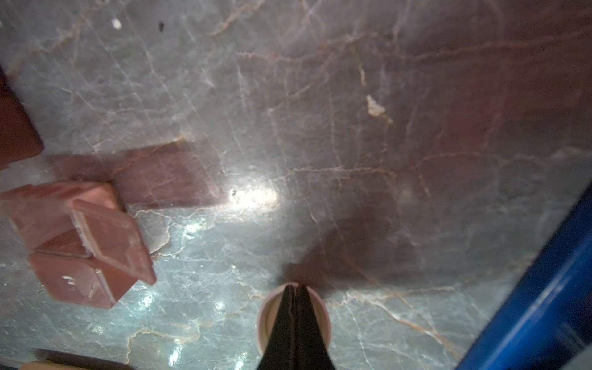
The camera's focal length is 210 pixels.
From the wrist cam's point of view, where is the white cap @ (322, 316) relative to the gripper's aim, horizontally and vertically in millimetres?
right by 16; down by 17
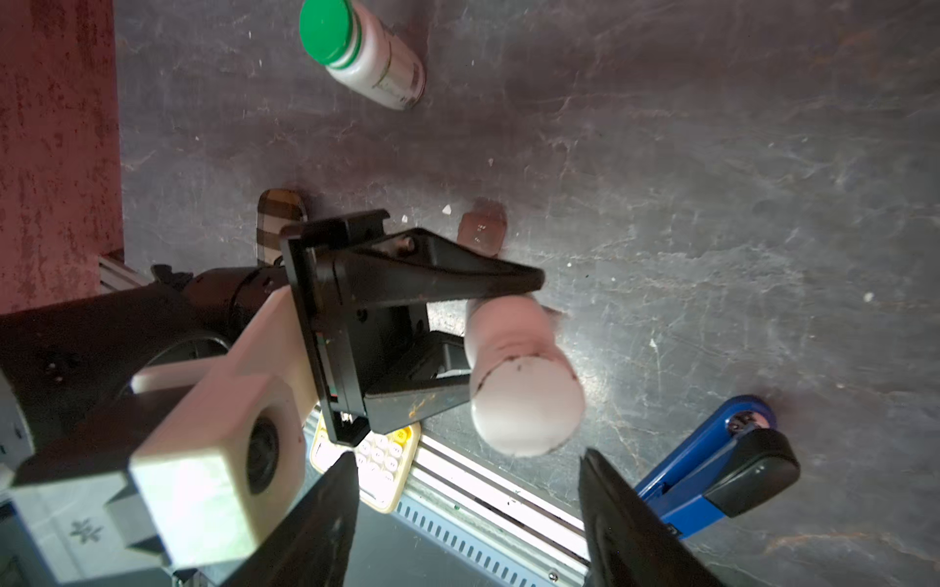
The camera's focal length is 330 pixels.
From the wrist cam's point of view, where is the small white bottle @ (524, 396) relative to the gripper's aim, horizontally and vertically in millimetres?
right by 17; up by 23
